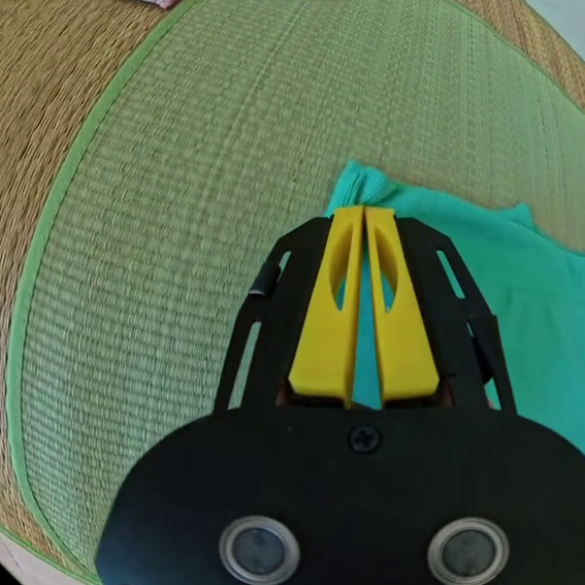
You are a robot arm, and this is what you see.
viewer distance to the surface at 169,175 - 11.4in
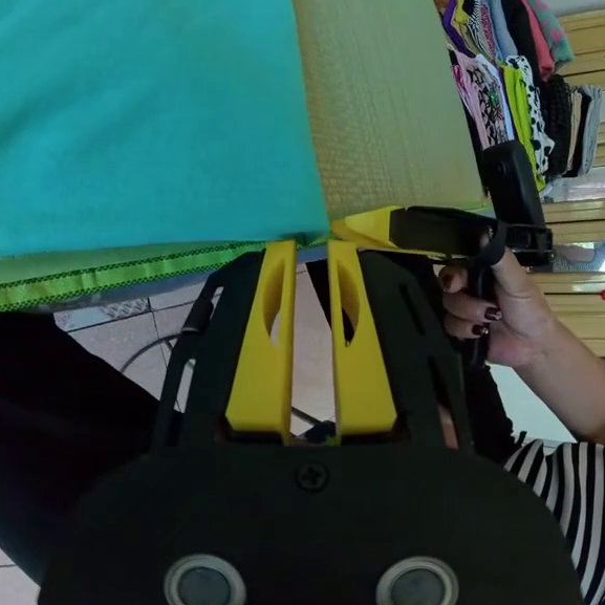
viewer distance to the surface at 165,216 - 7.4in
